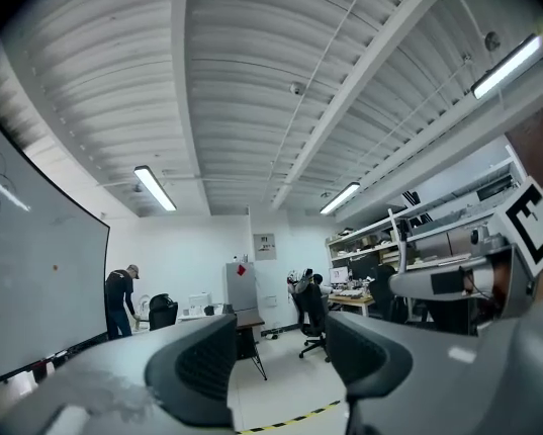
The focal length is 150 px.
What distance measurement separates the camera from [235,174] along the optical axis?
2.465 meters

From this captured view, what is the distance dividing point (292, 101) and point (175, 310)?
254.8 cm

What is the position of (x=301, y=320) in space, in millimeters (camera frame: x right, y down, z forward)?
(395, 1351, 1722)

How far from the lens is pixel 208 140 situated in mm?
1761

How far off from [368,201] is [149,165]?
4174mm

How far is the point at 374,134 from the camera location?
1.766 meters

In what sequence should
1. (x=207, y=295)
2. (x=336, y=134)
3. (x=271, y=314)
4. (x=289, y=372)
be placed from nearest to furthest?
(x=289, y=372)
(x=336, y=134)
(x=207, y=295)
(x=271, y=314)

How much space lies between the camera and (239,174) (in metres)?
2.474

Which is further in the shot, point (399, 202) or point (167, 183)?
point (399, 202)

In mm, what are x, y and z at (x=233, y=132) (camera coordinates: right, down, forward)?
(-456, -1020, 1707)

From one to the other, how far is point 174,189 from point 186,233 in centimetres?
95.2

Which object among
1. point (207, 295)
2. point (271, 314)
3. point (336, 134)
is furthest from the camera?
point (271, 314)

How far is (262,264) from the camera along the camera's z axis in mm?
2953

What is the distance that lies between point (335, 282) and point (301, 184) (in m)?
2.164

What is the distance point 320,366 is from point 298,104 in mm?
2944

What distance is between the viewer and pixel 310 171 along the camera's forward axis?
100.84 inches

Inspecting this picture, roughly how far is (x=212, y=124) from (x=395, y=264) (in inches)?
125.81

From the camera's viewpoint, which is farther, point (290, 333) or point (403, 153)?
point (290, 333)

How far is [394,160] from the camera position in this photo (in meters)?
2.067

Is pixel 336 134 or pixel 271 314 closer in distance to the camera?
pixel 336 134

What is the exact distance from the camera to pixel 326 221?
13.188 ft

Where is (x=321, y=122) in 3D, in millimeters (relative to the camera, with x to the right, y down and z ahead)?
(554, -1104, 1599)

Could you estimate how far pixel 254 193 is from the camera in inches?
122.17
